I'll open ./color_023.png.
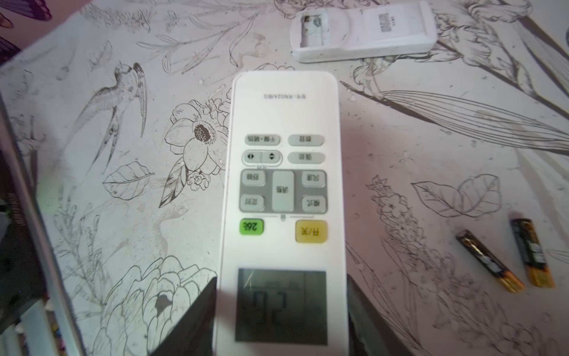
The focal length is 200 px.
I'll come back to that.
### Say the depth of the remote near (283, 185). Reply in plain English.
The remote near (283, 185) has a depth from the camera of 3.6 in.

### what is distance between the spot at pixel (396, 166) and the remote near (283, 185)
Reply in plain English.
The vector from the spot at pixel (396, 166) to the remote near (283, 185) has a length of 5.4 in.

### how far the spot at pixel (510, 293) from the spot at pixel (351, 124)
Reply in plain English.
The Euclidean distance from the spot at pixel (510, 293) to the spot at pixel (351, 124) measures 6.5 in.

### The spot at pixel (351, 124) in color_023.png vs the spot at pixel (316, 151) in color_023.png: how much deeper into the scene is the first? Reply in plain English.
With the spot at pixel (316, 151) in color_023.png set to zero depth, the spot at pixel (351, 124) in color_023.png sits at 4.1 in.

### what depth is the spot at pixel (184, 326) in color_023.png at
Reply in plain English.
Looking through the camera, the spot at pixel (184, 326) in color_023.png is about 2.5 in away.

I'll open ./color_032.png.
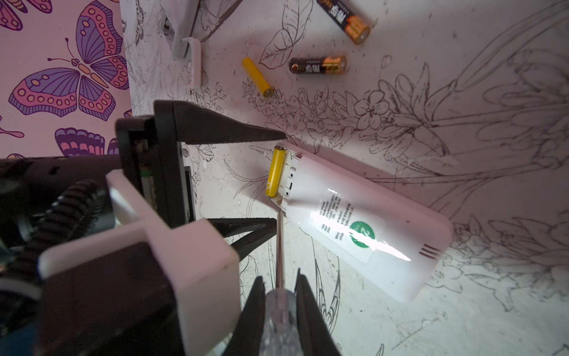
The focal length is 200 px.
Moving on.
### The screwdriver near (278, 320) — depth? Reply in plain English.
In camera coordinates, the screwdriver near (278, 320) has a depth of 2.6 in.

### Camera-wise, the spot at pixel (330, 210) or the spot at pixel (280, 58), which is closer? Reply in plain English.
Measured from the camera, the closer of the spot at pixel (330, 210) and the spot at pixel (280, 58) is the spot at pixel (330, 210).

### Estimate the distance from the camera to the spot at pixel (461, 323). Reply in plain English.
Along the camera's viewing axis, the spot at pixel (461, 323) is 4.3 in out.

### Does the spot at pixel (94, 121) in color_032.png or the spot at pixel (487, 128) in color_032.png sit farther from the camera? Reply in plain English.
Out of the spot at pixel (94, 121) in color_032.png and the spot at pixel (487, 128) in color_032.png, the one further from the camera is the spot at pixel (94, 121) in color_032.png.

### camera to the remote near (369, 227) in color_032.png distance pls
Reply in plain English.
Seen from the camera, the remote near (369, 227) in color_032.png lies at a depth of 4.7 in.

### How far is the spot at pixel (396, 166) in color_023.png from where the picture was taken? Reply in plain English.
The range from the camera to the spot at pixel (396, 166) in color_023.png is 7.0 in.

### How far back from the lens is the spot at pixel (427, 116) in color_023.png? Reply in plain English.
The distance from the camera to the spot at pixel (427, 116) in color_023.png is 7.4 in.

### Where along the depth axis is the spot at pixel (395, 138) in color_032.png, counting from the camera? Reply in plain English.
In camera coordinates, the spot at pixel (395, 138) in color_032.png has a depth of 4.7 in.

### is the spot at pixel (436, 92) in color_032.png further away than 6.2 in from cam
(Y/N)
N

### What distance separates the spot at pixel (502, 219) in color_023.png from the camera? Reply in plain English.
The image puts the spot at pixel (502, 219) in color_023.png at a depth of 6.1 in.

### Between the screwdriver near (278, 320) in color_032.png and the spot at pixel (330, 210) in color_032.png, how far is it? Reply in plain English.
A string stretched from the spot at pixel (330, 210) in color_032.png to the screwdriver near (278, 320) in color_032.png would measure 3.2 in.

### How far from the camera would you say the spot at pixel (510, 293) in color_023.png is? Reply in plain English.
In camera coordinates, the spot at pixel (510, 293) in color_023.png has a depth of 5.6 in.

